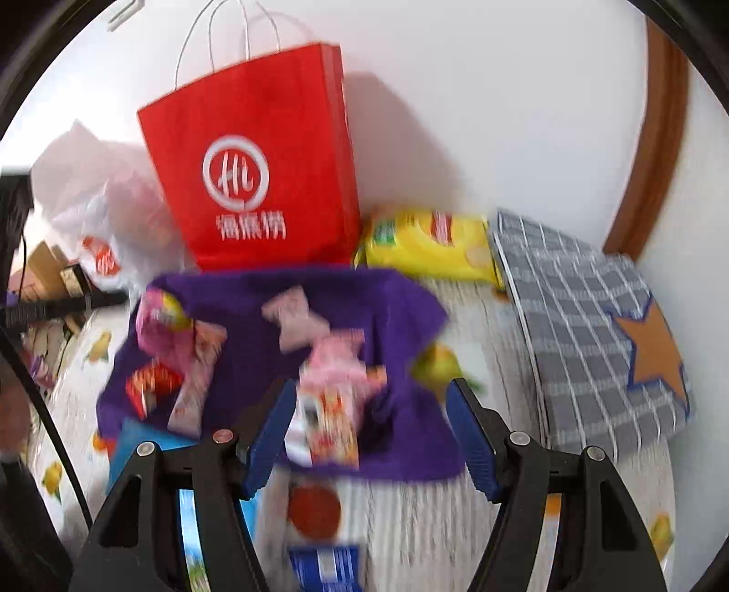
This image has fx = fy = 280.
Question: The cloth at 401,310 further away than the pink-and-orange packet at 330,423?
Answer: yes

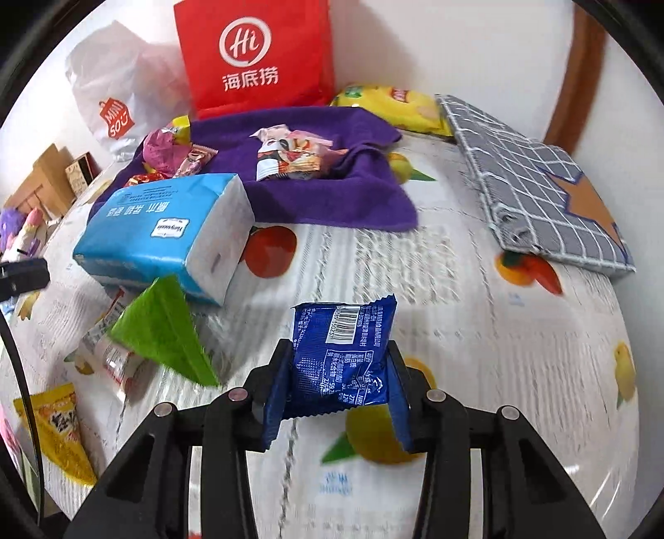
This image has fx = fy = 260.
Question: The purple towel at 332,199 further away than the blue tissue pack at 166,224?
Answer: yes

